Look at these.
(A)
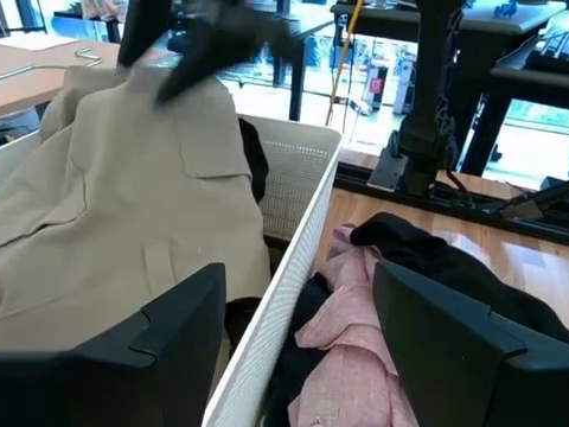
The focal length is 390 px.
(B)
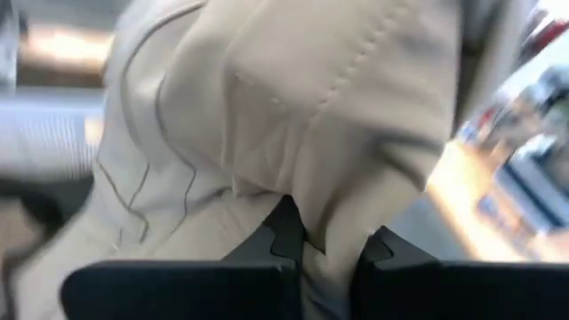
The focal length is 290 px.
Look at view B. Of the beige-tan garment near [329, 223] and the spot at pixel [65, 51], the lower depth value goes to the beige-tan garment near [329, 223].
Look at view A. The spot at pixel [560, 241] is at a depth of 736 mm.
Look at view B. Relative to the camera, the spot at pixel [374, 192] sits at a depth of 85 mm.
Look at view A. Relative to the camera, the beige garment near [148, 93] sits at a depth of 297 mm.
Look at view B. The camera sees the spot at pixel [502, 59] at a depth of 90 mm.
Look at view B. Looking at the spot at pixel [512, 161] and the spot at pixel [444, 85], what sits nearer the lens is the spot at pixel [444, 85].
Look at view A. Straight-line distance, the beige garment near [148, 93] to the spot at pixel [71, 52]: 1403 mm.
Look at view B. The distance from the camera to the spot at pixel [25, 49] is 531 mm.
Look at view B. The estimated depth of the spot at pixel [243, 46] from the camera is 99 mm.
